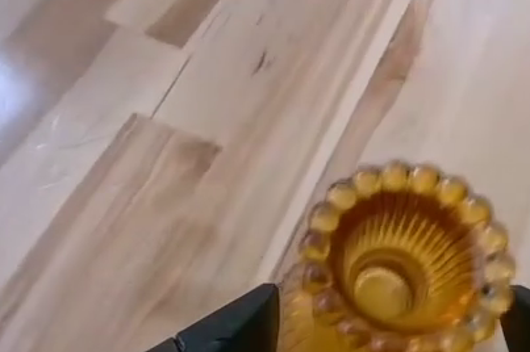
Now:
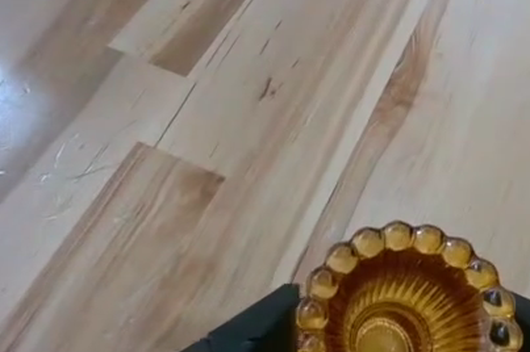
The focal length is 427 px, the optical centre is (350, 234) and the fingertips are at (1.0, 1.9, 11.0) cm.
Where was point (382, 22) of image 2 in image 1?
out of view
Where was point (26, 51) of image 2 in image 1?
[18, 23]
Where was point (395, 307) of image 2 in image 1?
[393, 254]
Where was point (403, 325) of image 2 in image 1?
[400, 273]
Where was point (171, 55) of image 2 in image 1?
[167, 27]
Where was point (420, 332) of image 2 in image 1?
[417, 279]
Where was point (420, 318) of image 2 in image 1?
[416, 264]
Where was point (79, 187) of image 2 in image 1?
[75, 156]
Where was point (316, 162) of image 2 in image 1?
[311, 133]
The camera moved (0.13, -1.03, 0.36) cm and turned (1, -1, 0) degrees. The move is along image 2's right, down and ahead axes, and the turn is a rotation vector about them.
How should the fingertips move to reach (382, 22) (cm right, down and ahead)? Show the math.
Same point in image 1: out of view, so can't triangulate
Depth by eye ~ 22.8 cm
Right of the camera = (x - centre x) * depth / focal length = (382 - 350) * 22.8 / 427 = 1.7 cm
Down from the camera = (y - centre y) * depth / focal length = (22 - 234) * 22.8 / 427 = -11.3 cm
Offset = (right, down, depth) - fingertips = (1.7, -11.3, 22.8) - (1.0, 1.9, 11.0) = (0.7, -13.2, 11.8) cm
Between the fingers? no
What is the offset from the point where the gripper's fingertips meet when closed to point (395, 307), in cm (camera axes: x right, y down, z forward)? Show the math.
Same point in image 1: (393, 254)
Lens distortion: small
Corrected for the turn = (393, 254) rotated by (-1, 1, 0) degrees = (401, 262)
Shift in y = 262 - 307 = -45 px
Pixels from centre = 262 - 234 = 28 px
Depth = (focal length * move down - pixels from centre * move ahead) / shift = (427 * (-1.03) - 28 * 0.36) / (-45) = (-439.81 - 10.08) / (-45) = -449.89 / (-45) = 10.0 cm
Right of the camera = (x - centre x) * depth / focal length = (395 - 350) * 10.0 / 427 = 1.1 cm
Down from the camera = (y - centre y) * depth / focal length = (307 - 234) * 10.0 / 427 = 1.7 cm
Offset = (right, down, depth) - fingertips = (1.1, 1.7, 10.0) - (1.0, 1.9, 11.0) = (0.1, -0.2, -1.0) cm
Between the fingers? yes
